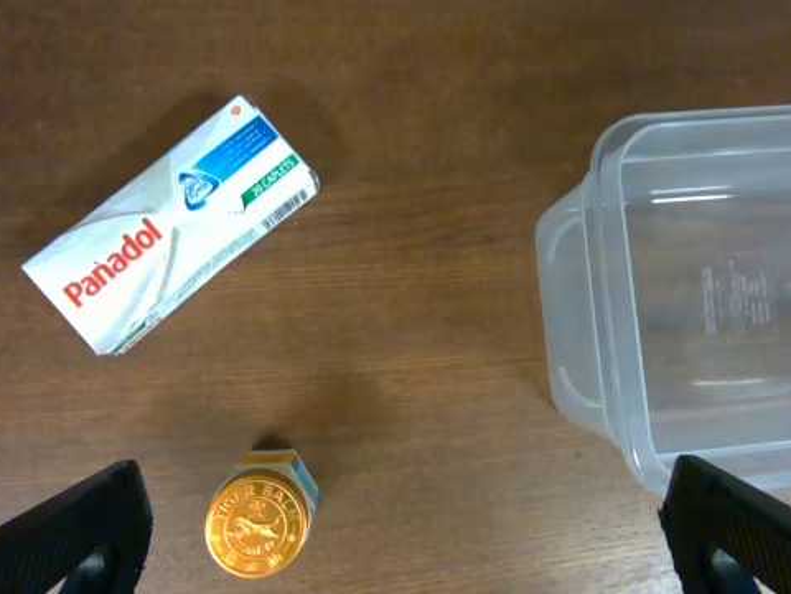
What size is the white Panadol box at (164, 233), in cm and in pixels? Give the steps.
Actual size ≈ 12.0 cm
Opposite edges: (64, 316), (282, 137)
Size in pixels = sqrt((282 - 64)^2 + (316 - 137)^2) = 282 px
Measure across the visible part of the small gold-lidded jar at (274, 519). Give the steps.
Actual size ≈ 3.9 cm
Opposite edges: (222, 485), (305, 540)
Size in pixels = sqrt((305 - 222)^2 + (540 - 485)^2) = 100 px
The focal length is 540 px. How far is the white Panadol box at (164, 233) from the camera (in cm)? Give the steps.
Depth = focal length * actual size / size in pixels = 540 * 12.0 / 282 = 23.0 cm
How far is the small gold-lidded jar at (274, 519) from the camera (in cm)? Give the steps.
Depth = focal length * actual size / size in pixels = 540 * 3.9 / 100 = 21.1 cm
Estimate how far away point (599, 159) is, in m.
0.185
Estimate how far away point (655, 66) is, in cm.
29.6
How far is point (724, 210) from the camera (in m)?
0.294
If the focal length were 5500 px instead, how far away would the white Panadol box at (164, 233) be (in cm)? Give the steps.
Depth = focal length * actual size / size in pixels = 5500 * 12.0 / 282 = 234.0 cm
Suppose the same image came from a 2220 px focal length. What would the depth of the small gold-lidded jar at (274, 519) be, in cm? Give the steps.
Depth = focal length * actual size / size in pixels = 2220 * 3.9 / 100 = 86.6 cm
